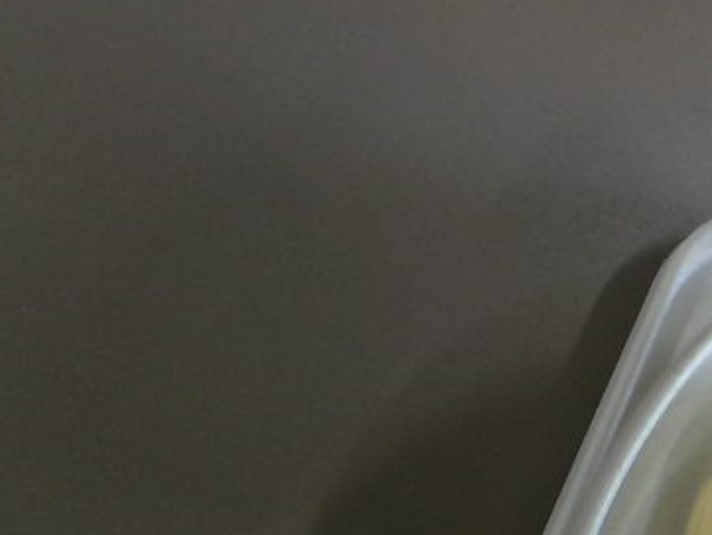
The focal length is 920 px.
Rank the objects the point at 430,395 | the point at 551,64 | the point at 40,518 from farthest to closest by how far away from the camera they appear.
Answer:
the point at 551,64 > the point at 430,395 > the point at 40,518

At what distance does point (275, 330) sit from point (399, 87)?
0.214ft

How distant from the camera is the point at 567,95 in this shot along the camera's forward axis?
22.8 centimetres

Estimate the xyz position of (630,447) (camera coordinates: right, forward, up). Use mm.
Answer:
(56, 181, -37)

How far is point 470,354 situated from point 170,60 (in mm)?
91

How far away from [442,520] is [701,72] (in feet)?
0.454

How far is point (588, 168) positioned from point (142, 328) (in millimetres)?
112

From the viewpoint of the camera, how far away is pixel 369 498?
0.190m

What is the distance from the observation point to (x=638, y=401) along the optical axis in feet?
0.668

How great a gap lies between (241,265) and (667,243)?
0.348ft

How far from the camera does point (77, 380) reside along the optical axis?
18.2 cm

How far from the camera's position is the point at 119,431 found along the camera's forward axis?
182 millimetres

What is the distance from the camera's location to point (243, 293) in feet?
0.638

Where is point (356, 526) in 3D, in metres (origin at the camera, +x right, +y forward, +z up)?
(0.000, 0.188, -0.053)

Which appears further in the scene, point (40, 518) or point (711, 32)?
point (711, 32)

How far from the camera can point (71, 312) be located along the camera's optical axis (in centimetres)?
18.5

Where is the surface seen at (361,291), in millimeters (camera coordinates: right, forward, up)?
(1, 200, -5)

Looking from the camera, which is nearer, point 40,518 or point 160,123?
point 40,518

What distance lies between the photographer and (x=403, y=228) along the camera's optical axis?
207mm

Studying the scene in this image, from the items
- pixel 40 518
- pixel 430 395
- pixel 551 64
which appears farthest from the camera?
pixel 551 64

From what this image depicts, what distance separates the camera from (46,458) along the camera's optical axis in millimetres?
178

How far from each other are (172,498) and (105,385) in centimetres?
2.5

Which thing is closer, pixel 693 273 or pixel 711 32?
pixel 693 273
